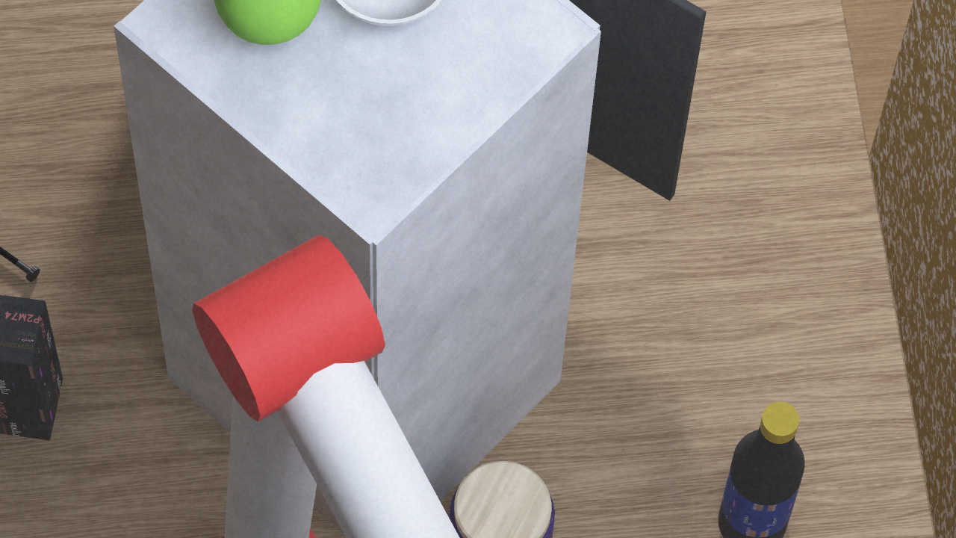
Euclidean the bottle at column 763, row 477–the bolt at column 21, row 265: 70 cm
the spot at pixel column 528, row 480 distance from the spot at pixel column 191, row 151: 48 cm
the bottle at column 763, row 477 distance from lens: 271 cm
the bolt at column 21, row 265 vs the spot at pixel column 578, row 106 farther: the bolt at column 21, row 265
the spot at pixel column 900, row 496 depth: 288 cm
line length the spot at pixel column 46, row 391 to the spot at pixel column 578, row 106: 64 cm
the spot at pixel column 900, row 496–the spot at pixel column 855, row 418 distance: 8 cm
